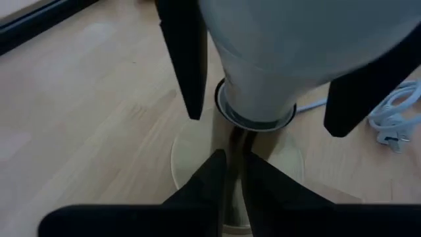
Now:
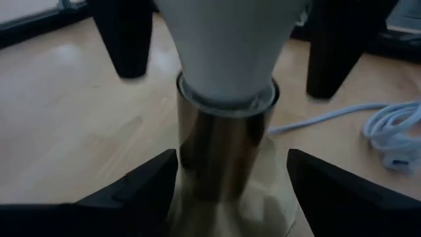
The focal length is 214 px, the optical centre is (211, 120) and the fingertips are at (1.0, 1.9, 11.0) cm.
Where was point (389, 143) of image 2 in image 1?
[383, 123]
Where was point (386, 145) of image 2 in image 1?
[381, 124]
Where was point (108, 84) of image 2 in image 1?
[143, 61]
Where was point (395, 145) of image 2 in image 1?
[389, 125]
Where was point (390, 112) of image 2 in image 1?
[395, 91]
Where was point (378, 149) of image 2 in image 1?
[374, 128]
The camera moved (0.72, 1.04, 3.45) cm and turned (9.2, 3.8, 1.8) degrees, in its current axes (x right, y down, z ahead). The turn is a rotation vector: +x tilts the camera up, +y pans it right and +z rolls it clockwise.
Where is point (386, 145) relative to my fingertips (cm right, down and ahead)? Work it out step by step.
In image 1: (381, 124)
Lens distortion: small
With the camera's turn undone = (381, 124) rotated by (-9.2, -3.8, -1.8) degrees = (362, 153)
Disparity in x = 362 - 386 = -24 px
Pixels from centre = 362 - 211 = 151 px
Depth = (focal length · move right - pixels from centre · move ahead) / disparity = (214 · 0.72 - 151 · 3.45) / (-24) = (154.08 - 520.95) / (-24) = -366.87 / (-24) = 15.3 cm
Right of the camera ≈ 12.7 cm
Down from the camera ≈ 1.8 cm
From the fingertips = (right, down, depth) - fingertips = (12.7, 1.8, 15.3) - (1.0, 1.9, 11.0) = (11.7, -0.1, 4.3) cm
Would closing now pinch that exact spot? no
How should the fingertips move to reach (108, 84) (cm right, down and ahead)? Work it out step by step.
In image 1: (143, 61)
Lens distortion: small
With the camera's turn undone = (143, 61) rotated by (-9.2, -3.8, -1.8) degrees = (128, 98)
Disparity in x = 128 - 108 = 20 px
Pixels from centre = 128 - 211 = -83 px
Depth = (focal length · move right - pixels from centre · move ahead) / disparity = (214 · 0.72 - (-83) · 3.45) / 20 = (154.08 - (-286.35)) / 20 = 440.43 / 20 = 22.0 cm
Right of the camera = (x - centre x) · depth / focal length = (108 - 211) · 22.0 / 214 = -10.6 cm
Down from the camera = (y - centre y) · depth / focal length = (84 - 120) · 22.0 / 214 = -3.7 cm
From the fingertips = (right, down, depth) - fingertips = (-10.6, -3.7, 22.0) - (1.0, 1.9, 11.0) = (-11.6, -5.6, 11.0) cm
Would closing now pinch that exact spot? no
